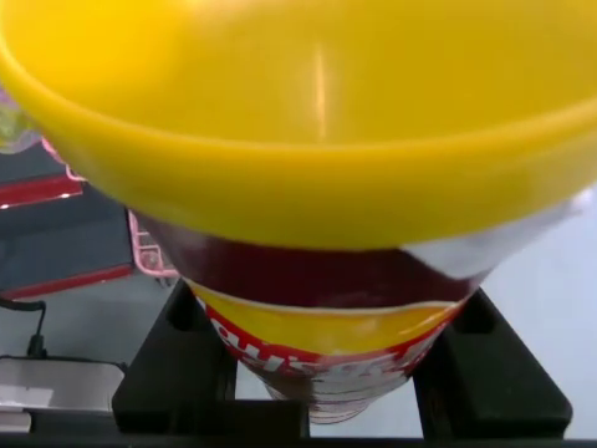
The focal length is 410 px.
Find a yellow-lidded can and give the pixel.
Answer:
(310, 112)

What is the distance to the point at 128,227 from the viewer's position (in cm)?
103.9

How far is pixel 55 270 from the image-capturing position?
97.4 centimetres

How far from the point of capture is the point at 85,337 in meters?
1.02

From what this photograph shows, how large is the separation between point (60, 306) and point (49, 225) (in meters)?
0.21

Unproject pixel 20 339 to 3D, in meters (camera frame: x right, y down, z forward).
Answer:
(-0.695, 0.288, 0.987)

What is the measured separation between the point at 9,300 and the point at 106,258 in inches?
9.92

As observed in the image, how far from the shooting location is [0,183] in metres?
0.63

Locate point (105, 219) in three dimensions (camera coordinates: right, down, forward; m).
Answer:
(-0.499, -0.011, 1.030)

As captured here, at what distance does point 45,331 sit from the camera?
100.3 cm

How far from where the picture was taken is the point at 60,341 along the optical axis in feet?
3.30

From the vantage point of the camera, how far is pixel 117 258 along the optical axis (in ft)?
3.32

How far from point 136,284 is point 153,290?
0.05 metres

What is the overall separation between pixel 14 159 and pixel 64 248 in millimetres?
407

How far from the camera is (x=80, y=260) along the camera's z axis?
0.99m
